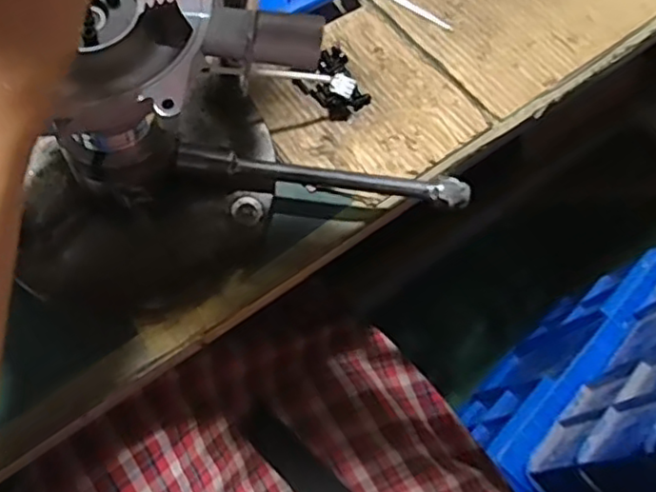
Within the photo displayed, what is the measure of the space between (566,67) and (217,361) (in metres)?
0.349

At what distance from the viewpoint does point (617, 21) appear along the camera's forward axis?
0.545m

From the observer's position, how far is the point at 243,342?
1.724 ft

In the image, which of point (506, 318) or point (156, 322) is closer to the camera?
point (156, 322)

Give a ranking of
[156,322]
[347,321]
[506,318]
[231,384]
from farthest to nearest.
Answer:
[506,318] → [347,321] → [231,384] → [156,322]

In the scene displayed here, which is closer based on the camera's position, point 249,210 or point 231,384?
point 249,210

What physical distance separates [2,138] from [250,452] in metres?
0.411

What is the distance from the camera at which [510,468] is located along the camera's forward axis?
0.825m

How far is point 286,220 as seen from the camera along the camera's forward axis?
0.429 m

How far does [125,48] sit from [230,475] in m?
0.353

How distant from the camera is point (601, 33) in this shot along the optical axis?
53.7 centimetres

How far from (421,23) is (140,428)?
36.9 cm

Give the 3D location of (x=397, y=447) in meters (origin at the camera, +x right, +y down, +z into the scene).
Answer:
(0.048, 0.156, 0.557)

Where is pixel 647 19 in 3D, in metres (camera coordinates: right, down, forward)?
(0.247, -0.184, 0.553)

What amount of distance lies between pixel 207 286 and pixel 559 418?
591 mm

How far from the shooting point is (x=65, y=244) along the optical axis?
0.380 m

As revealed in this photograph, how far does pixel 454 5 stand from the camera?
1.733 ft

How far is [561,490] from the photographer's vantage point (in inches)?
30.65

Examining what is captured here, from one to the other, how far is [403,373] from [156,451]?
0.242 metres

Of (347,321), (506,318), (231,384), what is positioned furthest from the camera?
(506,318)

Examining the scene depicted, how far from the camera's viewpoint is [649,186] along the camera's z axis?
53.86 inches

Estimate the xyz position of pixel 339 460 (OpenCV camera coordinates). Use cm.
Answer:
(0.2, 16.7, 55.0)
